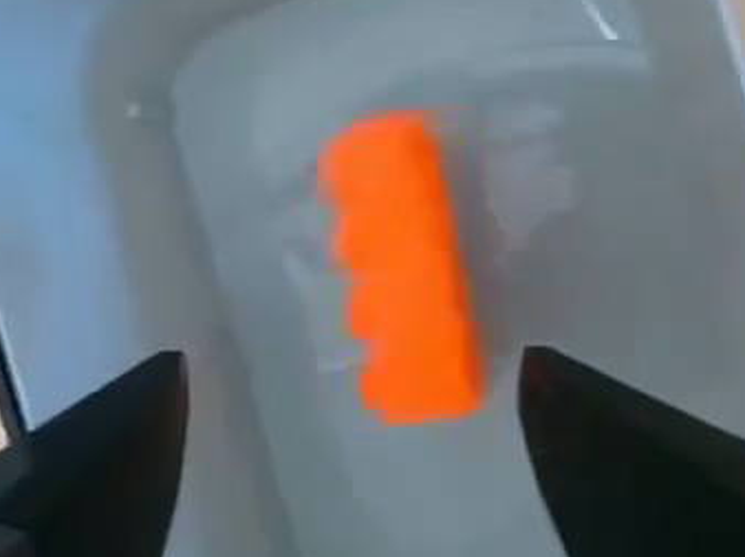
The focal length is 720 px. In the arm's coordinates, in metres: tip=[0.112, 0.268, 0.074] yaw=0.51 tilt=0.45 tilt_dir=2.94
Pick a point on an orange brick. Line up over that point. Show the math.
Orange brick: pixel (404, 296)
Going straight down, the gripper lands at: (417, 339)
Error right in the image ≈ -0.004 m
Error up in the image ≈ 0.010 m
Image right, in the arm's axes = (cos(yaw), sin(yaw)) = (cos(0.51), sin(0.51)) = (0.873, 0.488)
Image up, in the arm's axes = (-sin(yaw), cos(yaw)) = (-0.488, 0.873)
Move = error right × image right + error up × image up = -0.004 × (0.873, 0.488) + 0.010 × (-0.488, 0.873) = (-0.008, 0.007) m
Target = tip + move = (0.112, 0.268) + (-0.008, 0.007) = (0.104, 0.275) m
Distance to move = √((-0.008)² + 0.007²) = 0.011 m
Lined up already (within 0.02 m)? 0.011 < 0.02, so yes
